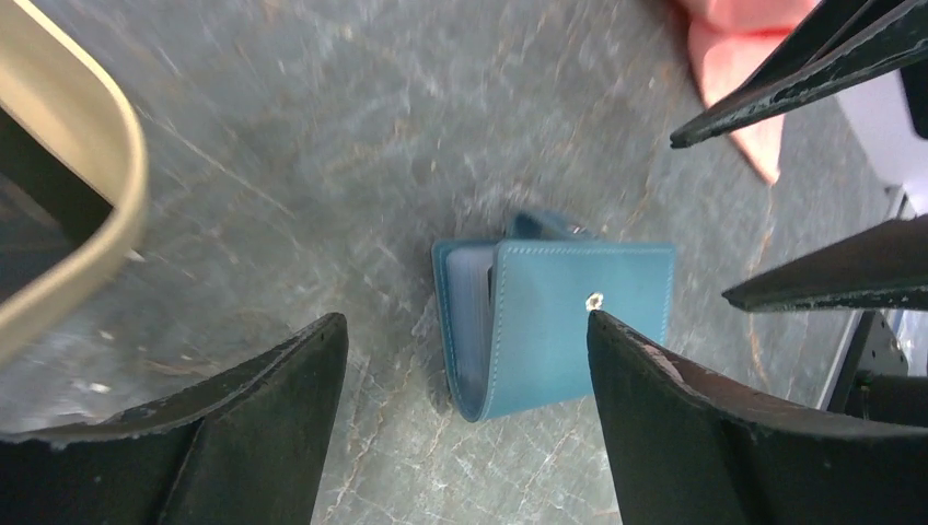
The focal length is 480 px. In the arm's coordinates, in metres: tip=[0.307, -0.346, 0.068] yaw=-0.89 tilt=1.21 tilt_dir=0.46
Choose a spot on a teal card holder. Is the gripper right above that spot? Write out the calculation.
Teal card holder: at (523, 283)
Going straight down, the gripper lands at: (401, 340)
Error right in the picture ≈ 0.032 m
Error up in the picture ≈ 0.018 m
Picture right, in the arm's axes = (cos(yaw), sin(yaw)) = (cos(-0.89), sin(-0.89)) = (0.629, -0.777)
Picture up, in the arm's axes = (-sin(yaw), cos(yaw)) = (0.777, 0.629)
Move = error right * picture right + error up * picture up = 0.032 * (0.629, -0.777) + 0.018 * (0.777, 0.629) = (0.034, -0.014) m
Target = tip + move = (0.307, -0.346) + (0.034, -0.014) = (0.341, -0.360) m
Length of the move = sqrt(0.034^2 + (-0.014)^2) = 0.037 m
Lined up (within 0.02 m)? 0.037 >= 0.02, so no
